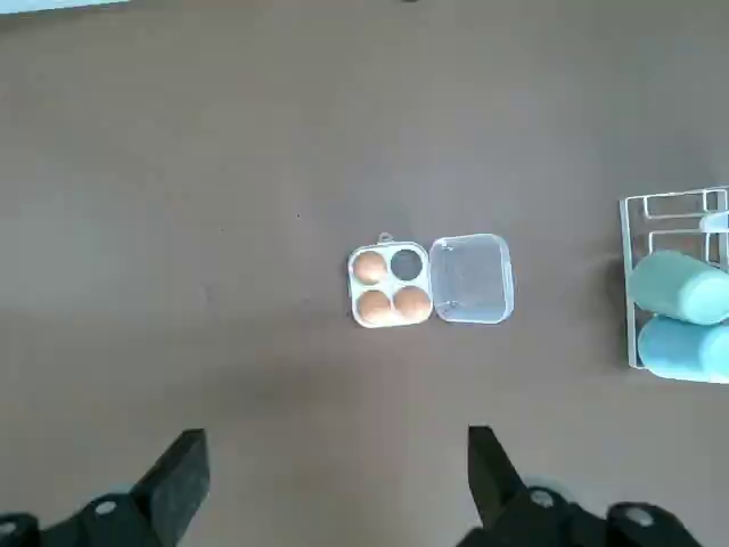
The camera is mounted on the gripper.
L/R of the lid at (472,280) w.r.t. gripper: Right
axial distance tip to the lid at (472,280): 40.1 cm
